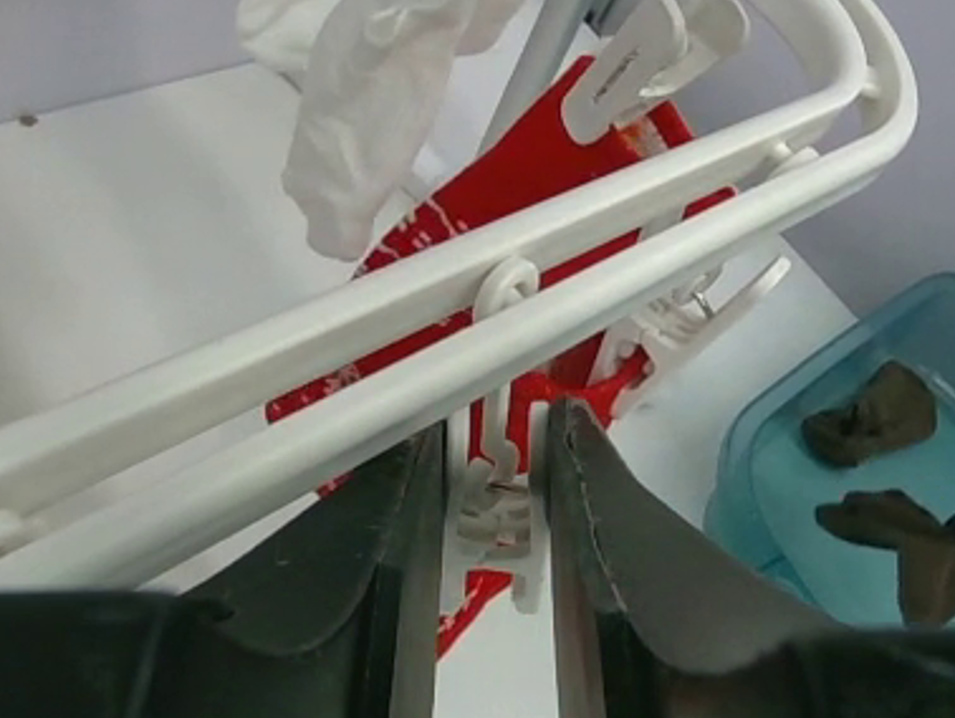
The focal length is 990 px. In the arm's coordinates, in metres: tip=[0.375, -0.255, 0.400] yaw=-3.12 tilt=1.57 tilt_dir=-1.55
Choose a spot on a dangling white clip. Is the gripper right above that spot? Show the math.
Dangling white clip: at (501, 522)
Spot straight below the gripper: (494, 427)
Gap right in the image ≈ 0.002 m
Gap up in the image ≈ -0.013 m
Image right, in the arm's axes = (cos(yaw), sin(yaw)) = (cos(-3.12), sin(-3.12)) = (-1.000, -0.022)
Image up, in the arm's axes = (-sin(yaw), cos(yaw)) = (0.022, -1.000)
Move = gap right × image right + gap up × image up = 0.002 × (-1.000, -0.022) + (-0.013) × (0.022, -1.000) = (-0.002, 0.013) m
New position = tip + move = (0.375, -0.255) + (-0.002, 0.013) = (0.373, -0.242) m
Distance to move = √((-0.002)² + 0.013²) = 0.013 m
Lined up (within 0.02 m)? 0.013 < 0.02, so yes
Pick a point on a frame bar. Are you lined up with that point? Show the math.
Frame bar: at (428, 286)
Spot straight below the gripper: (494, 427)
Gap right in the image ≈ -0.018 m
Gap up in the image ≈ 0.003 m
Image right, in the arm's axes = (cos(yaw), sin(yaw)) = (cos(-3.12), sin(-3.12)) = (-1.000, -0.022)
Image up, in the arm's axes = (-sin(yaw), cos(yaw)) = (0.022, -1.000)
Move = gap right × image right + gap up × image up = -0.018 × (-1.000, -0.022) + 0.003 × (0.022, -1.000) = (0.018, -0.003) m
New position = tip + move = (0.375, -0.255) + (0.018, -0.003) = (0.393, -0.258) m
Distance to move = √(0.018² + (-0.003)²) = 0.018 m
Lined up (within 0.02 m)? 0.018 < 0.02, so yes
